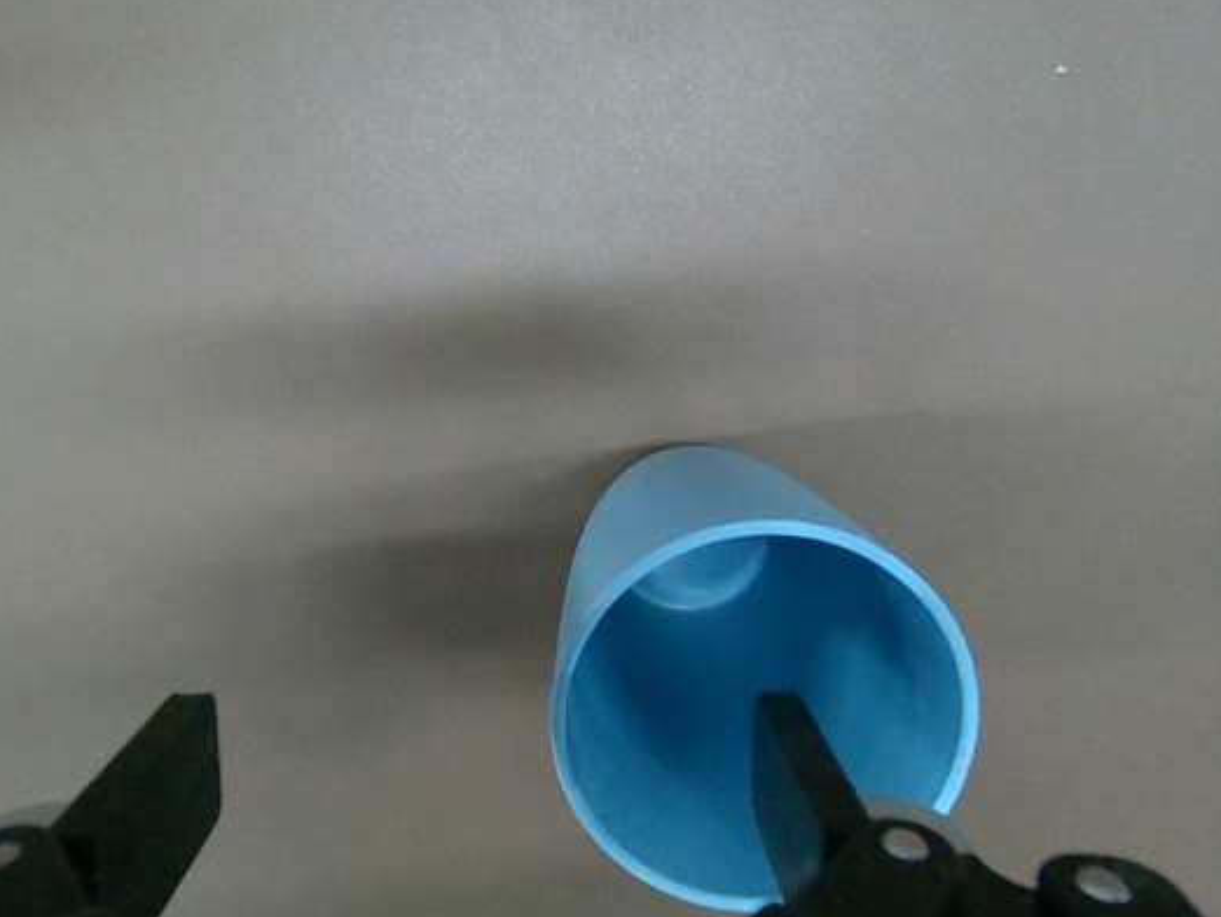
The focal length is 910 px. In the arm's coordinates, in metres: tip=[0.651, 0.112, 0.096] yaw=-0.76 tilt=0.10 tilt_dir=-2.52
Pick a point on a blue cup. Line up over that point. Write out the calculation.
Blue cup: at (721, 583)
Where the gripper would land: (517, 513)
Offset right in the picture ≈ 0.062 m
Offset up in the picture ≈ -0.024 m
Picture right, in the arm's axes = (cos(yaw), sin(yaw)) = (cos(-0.76), sin(-0.76)) = (0.725, -0.689)
Picture up, in the arm's axes = (-sin(yaw), cos(yaw)) = (0.689, 0.725)
Move = offset right × picture right + offset up × picture up = 0.062 × (0.725, -0.689) + (-0.024) × (0.689, 0.725) = (0.028, -0.060) m
New position = tip + move = (0.651, 0.112) + (0.028, -0.060) = (0.679, 0.052) m
Distance to move = √(0.028² + (-0.060)²) = 0.066 m
Lined up before moving (within 0.02 m)? 0.066 ≥ 0.02, so no
